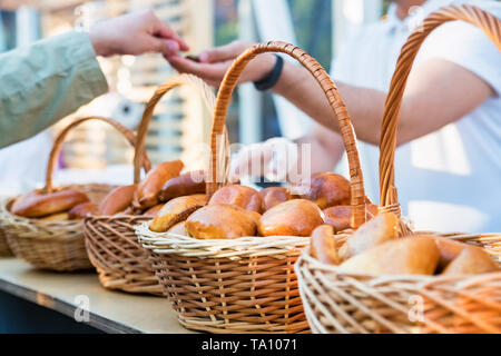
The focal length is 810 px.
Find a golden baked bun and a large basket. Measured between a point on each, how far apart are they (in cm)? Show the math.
Golden baked bun: pixel (396, 257), depth ~ 86.6 cm
Large basket: pixel (244, 260), depth ~ 103.0 cm
Gap across the image ~ 16.6 cm
Depth gap = 103.0 - 86.6 = 16.4 cm
Straight-line distance = sqrt(gap across the image**2 + depth gap**2) = sqrt(16.6**2 + 16.4**2) = 23.3 cm
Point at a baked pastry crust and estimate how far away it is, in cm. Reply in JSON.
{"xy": [48, 203], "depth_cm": 143.3}
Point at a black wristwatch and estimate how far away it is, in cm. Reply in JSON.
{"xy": [272, 76], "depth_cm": 145.2}
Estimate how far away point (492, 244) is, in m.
1.093
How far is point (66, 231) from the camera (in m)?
1.395
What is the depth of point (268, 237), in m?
1.027
